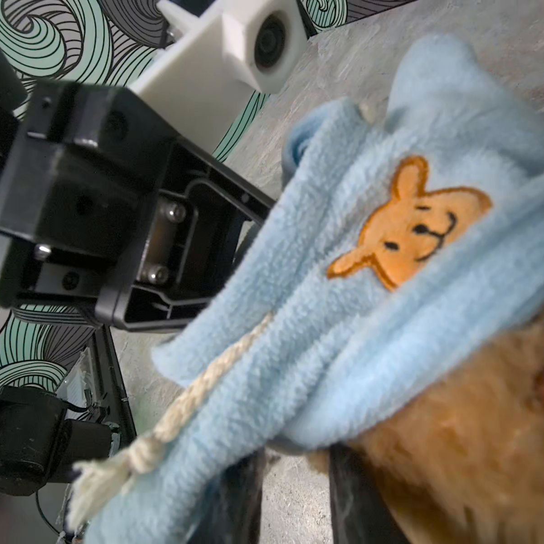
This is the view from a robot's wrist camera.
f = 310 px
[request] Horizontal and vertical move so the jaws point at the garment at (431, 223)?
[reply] Right by 0.032 m; up by 0.065 m
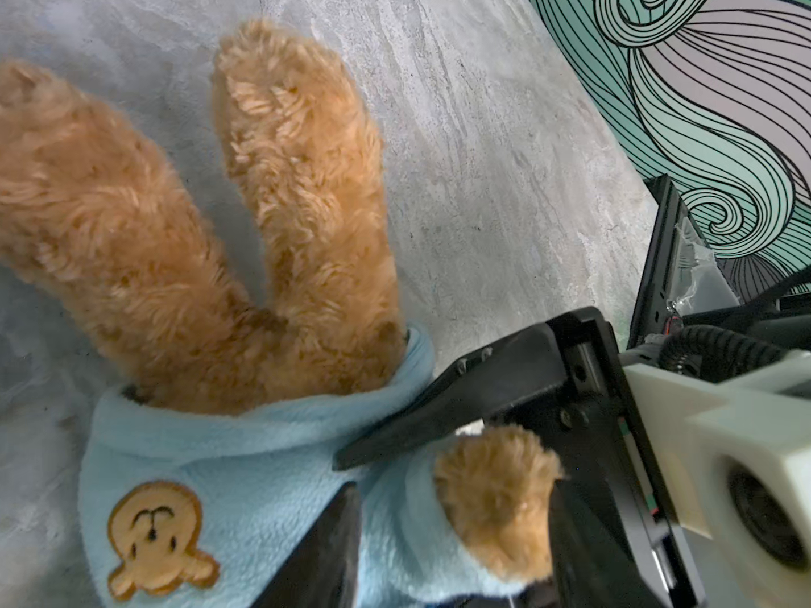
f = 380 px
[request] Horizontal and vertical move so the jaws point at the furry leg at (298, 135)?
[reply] Left by 0.053 m; up by 0.069 m
